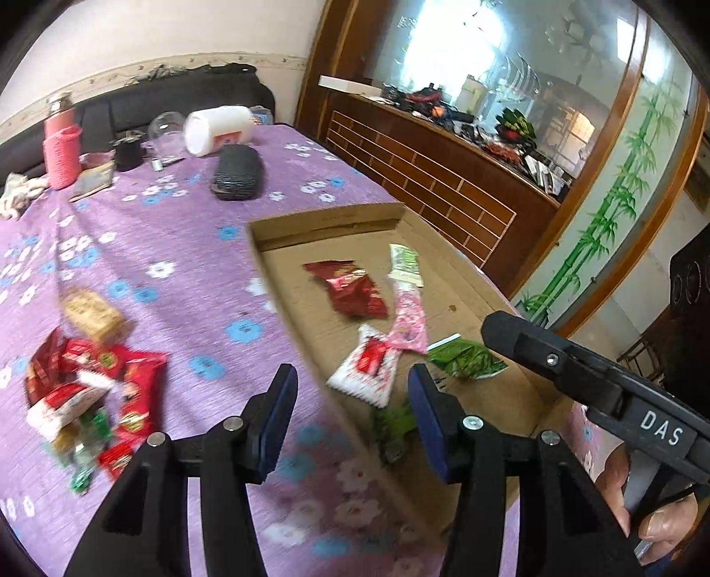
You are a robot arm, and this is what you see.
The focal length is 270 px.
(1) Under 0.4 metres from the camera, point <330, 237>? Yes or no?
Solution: yes
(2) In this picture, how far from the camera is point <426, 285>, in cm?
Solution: 29.6 centimetres
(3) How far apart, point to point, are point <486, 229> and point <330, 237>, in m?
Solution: 0.710 metres
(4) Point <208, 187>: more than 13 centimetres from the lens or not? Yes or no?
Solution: yes
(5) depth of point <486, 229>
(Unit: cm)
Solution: 81.3 centimetres
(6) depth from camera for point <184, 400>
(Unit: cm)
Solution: 15.0 centimetres
